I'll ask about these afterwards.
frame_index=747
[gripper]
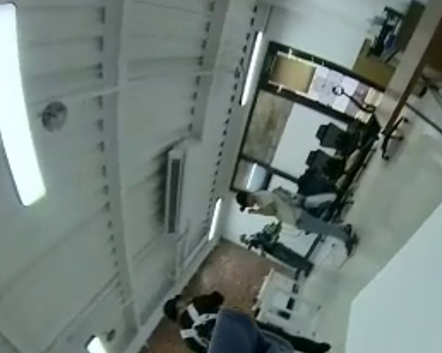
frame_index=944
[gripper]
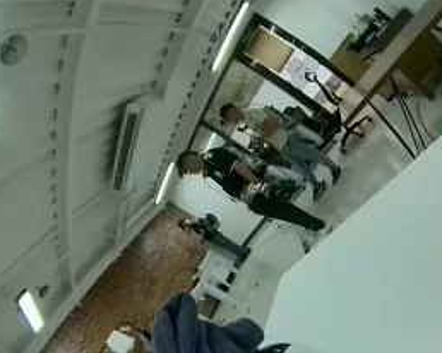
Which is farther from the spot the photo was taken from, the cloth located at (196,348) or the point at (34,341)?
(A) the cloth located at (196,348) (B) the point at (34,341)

B

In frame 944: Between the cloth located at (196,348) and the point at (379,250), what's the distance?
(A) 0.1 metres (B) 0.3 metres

B

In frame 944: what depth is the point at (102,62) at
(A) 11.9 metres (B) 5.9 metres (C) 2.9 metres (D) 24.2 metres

C

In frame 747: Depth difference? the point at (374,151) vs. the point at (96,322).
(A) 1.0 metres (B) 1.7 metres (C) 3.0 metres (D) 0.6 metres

A

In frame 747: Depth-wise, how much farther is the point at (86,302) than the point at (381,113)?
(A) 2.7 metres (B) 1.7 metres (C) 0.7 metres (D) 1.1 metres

B

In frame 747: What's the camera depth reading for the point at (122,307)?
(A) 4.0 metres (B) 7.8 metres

A

